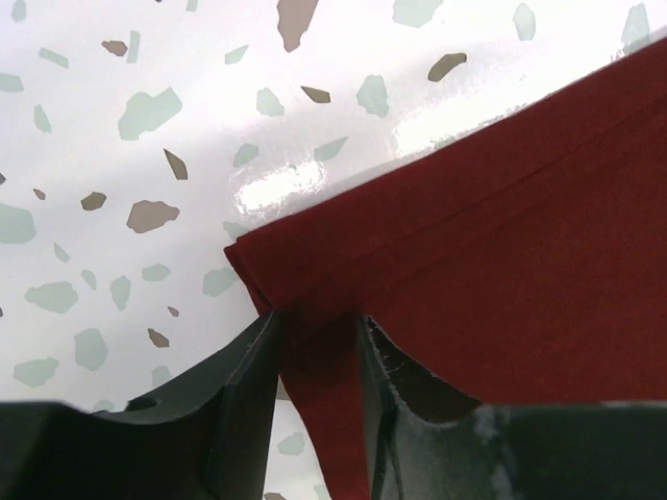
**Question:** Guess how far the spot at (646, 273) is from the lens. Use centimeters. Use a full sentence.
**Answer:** The range from the camera to the spot at (646, 273) is 14.8 centimeters.

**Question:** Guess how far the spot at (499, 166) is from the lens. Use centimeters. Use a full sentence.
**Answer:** The range from the camera to the spot at (499, 166) is 14.1 centimeters.

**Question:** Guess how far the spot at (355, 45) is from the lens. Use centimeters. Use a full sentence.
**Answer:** The range from the camera to the spot at (355, 45) is 13.7 centimeters.

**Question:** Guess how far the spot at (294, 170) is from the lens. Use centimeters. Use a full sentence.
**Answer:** The range from the camera to the spot at (294, 170) is 14.7 centimeters.

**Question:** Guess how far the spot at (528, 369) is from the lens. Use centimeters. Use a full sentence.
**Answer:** The range from the camera to the spot at (528, 369) is 16.0 centimeters.

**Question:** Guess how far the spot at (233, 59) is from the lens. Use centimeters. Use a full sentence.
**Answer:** The range from the camera to the spot at (233, 59) is 14.0 centimeters.

